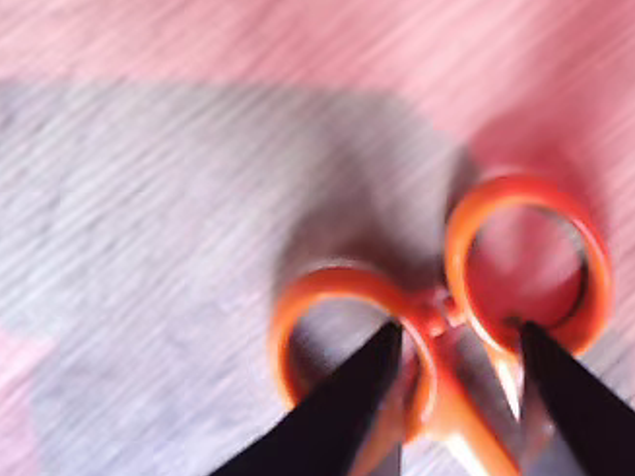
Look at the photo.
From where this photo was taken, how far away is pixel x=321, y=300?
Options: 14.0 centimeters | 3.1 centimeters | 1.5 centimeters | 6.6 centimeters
14.0 centimeters
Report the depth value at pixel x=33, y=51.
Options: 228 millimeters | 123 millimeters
123 millimeters
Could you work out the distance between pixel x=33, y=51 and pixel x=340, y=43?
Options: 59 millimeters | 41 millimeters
41 millimeters
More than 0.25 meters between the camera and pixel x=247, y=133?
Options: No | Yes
No
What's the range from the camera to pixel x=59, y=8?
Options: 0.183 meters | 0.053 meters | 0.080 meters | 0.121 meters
0.121 meters
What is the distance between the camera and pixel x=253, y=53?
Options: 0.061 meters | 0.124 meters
0.124 meters
